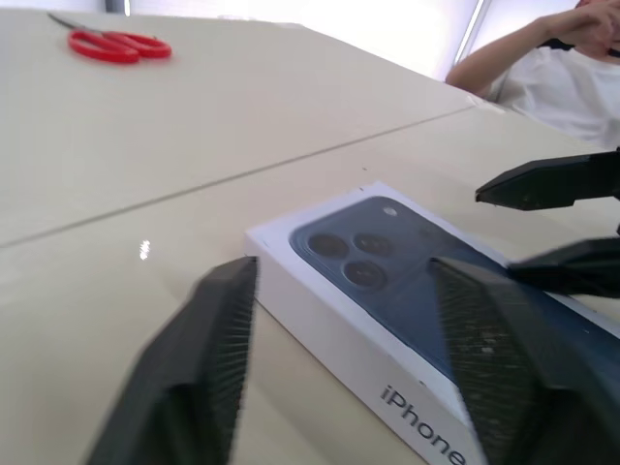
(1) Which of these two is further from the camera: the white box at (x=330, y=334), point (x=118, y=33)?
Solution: point (x=118, y=33)
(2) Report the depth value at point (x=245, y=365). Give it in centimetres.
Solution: 8.5 centimetres
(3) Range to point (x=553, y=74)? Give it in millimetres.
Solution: 845 millimetres
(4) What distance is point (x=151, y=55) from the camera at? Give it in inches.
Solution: 16.6 inches
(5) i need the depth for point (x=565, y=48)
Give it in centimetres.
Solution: 82.2 centimetres
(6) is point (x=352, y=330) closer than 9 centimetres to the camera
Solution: nope
